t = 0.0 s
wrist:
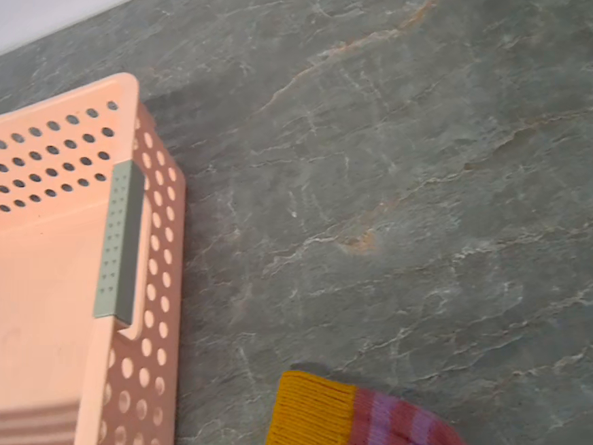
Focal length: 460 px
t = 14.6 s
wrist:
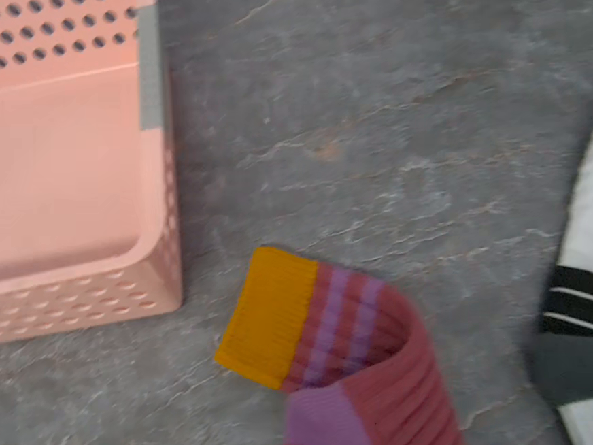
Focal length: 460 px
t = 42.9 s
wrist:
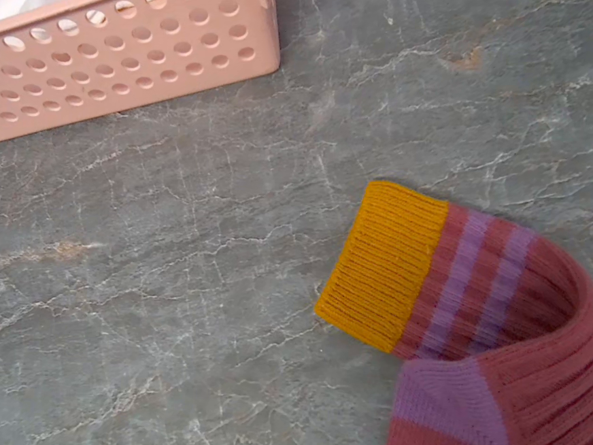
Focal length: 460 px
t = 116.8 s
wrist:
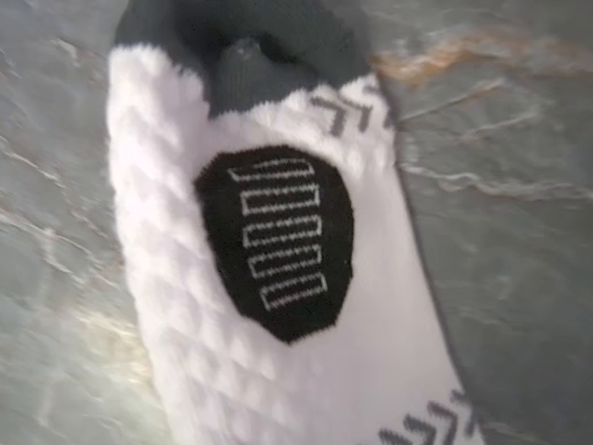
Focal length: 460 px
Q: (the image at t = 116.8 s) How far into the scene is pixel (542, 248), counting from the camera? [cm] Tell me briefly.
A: Estimated at 14.3 centimeters.
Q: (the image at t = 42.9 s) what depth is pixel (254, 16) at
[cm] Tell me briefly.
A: Looks like 23.5 centimeters.
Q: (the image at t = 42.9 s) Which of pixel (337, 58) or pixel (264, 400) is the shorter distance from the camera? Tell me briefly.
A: It's pixel (264, 400).
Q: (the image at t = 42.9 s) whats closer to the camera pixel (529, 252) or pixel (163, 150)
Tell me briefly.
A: pixel (529, 252)
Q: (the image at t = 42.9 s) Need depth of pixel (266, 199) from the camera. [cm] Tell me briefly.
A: Its depth is about 25.0 centimeters.
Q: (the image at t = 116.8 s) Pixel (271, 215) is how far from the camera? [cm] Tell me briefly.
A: I'd say 11.8 centimeters.
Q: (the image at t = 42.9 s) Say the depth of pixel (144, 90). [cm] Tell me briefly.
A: I'd say 26.7 centimeters.
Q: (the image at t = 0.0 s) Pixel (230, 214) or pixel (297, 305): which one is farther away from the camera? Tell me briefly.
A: Looks like pixel (230, 214).
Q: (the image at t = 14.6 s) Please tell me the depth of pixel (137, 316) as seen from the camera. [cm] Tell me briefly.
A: I'd say 25.5 centimeters.
